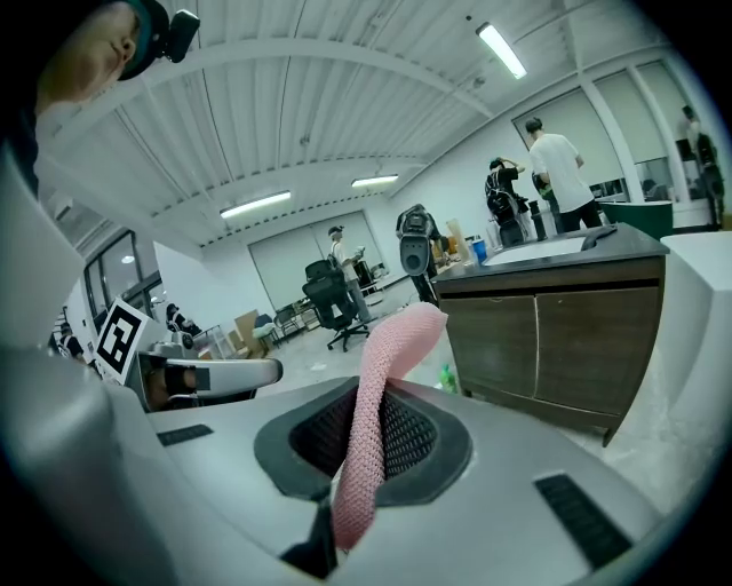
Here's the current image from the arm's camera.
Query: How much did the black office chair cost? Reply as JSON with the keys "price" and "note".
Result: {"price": null, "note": "The photo doesn't show what the chair cost, so I can't tell."}
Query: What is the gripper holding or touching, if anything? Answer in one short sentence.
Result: It seems to be holding a soft, pink, textured item that looks like fabric.
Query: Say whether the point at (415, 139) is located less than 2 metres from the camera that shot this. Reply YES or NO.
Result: NO
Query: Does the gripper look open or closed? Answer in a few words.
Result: It looks closed.
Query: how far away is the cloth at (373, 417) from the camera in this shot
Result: 0.08 metres
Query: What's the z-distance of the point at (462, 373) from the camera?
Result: 0.77 metres
